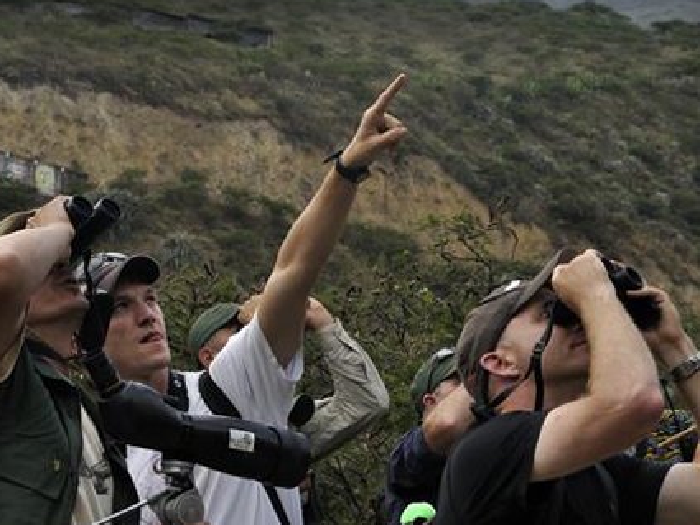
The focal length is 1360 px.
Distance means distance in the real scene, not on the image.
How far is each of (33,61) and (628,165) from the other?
14053 mm

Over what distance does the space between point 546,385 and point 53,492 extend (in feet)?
2.85

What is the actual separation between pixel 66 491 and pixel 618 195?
93.9ft

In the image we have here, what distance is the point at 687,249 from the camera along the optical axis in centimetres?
2851

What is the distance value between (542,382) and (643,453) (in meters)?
1.20

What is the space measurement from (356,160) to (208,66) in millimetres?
27904

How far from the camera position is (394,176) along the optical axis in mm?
27662

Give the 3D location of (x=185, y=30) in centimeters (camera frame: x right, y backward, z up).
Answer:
(-442, -3669, 624)

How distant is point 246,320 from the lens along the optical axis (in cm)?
397

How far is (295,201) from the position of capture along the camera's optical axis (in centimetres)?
2582

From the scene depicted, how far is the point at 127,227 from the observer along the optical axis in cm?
2248

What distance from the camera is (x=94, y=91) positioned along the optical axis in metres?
27.0

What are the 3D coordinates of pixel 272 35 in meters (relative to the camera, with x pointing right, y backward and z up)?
(-2.18, -38.35, 6.40)

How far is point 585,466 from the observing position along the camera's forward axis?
2.19m

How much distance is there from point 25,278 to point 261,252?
67.3 feet

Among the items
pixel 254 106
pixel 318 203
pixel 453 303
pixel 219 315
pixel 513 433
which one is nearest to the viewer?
pixel 513 433

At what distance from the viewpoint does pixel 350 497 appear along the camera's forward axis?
6.99 meters

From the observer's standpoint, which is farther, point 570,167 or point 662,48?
point 662,48

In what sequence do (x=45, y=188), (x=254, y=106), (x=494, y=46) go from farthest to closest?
(x=494, y=46)
(x=254, y=106)
(x=45, y=188)

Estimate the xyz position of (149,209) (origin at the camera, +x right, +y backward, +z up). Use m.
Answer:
(-3.42, -23.33, 0.90)

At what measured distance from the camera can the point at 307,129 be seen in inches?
1116

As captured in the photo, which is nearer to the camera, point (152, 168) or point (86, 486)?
point (86, 486)

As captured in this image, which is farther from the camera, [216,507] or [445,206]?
[445,206]
